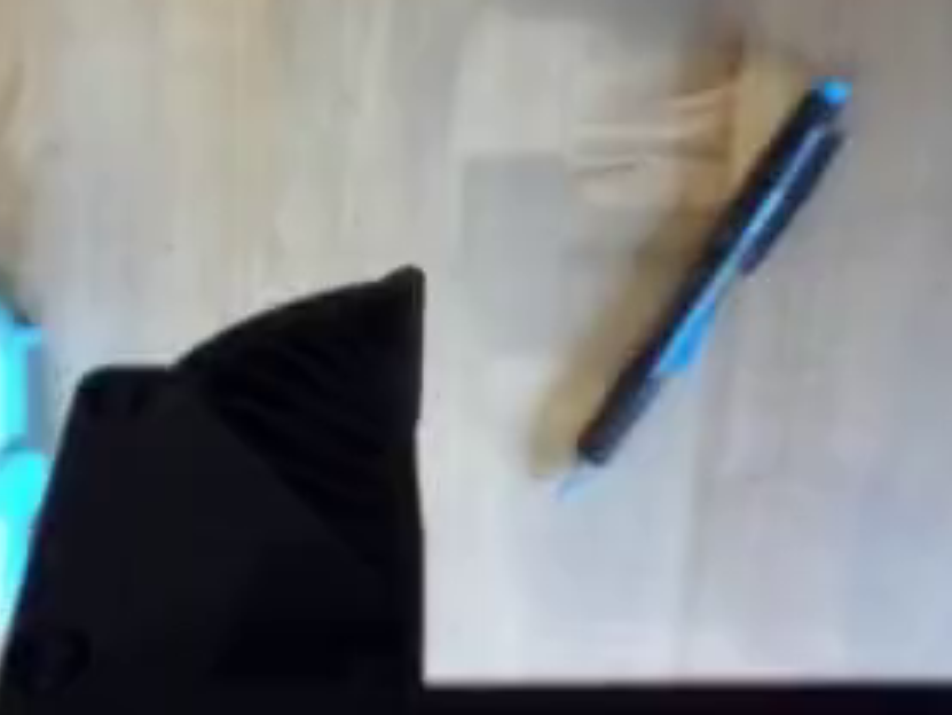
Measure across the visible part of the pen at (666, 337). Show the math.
Physical span ≈ 14.6 cm
Endpoints: (561, 486), (847, 86)
Span in the image = √((847 − 561)² + (486 − 86)²) = 492 px
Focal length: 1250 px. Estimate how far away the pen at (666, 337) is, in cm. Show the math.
Distance from the camera = focal length × physical span / span in the image = 1250 × 14.6 / 492 = 37.1 cm
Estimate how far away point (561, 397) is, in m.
0.386
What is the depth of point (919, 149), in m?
0.346
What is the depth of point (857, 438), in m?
0.361
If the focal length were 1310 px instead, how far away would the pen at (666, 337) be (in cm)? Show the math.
Distance from the camera = focal length × physical span / span in the image = 1310 × 14.6 / 492 = 38.9 cm
